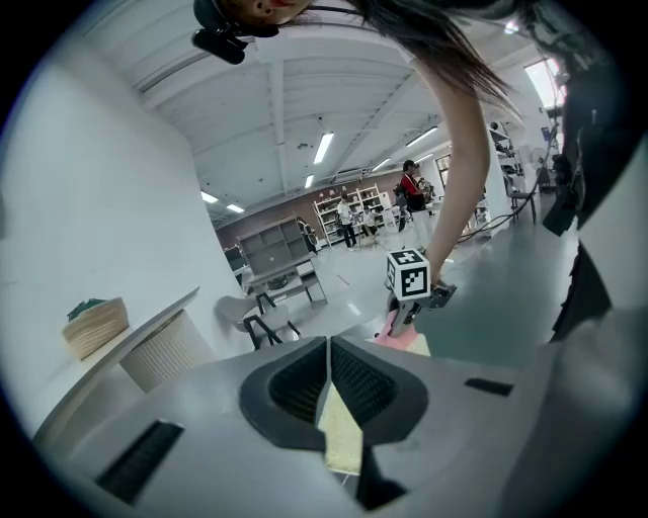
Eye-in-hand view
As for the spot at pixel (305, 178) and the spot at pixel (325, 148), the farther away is the spot at pixel (305, 178).
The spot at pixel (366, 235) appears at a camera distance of 14.8 feet.
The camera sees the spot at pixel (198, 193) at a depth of 4.8 feet.
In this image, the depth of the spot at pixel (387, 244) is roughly 12.1 feet.
